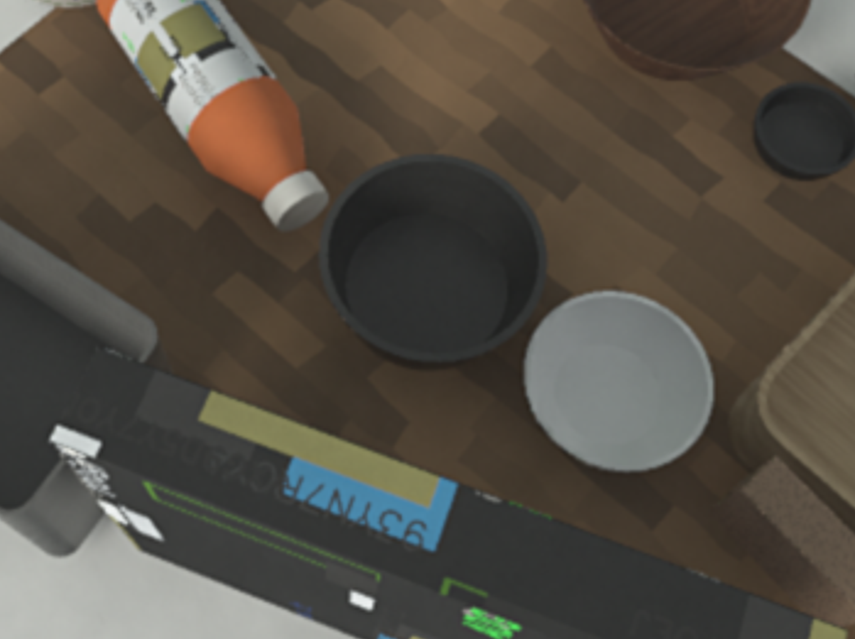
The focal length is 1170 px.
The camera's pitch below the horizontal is 68 deg.
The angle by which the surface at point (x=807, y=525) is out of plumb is 90 deg.
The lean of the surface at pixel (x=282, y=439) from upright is 90 deg.
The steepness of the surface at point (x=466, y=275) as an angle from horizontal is 0 deg.
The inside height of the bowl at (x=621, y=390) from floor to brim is 0.024 m.
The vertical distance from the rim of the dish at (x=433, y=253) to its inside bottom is 0.039 m.
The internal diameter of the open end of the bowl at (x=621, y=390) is 0.081 m.
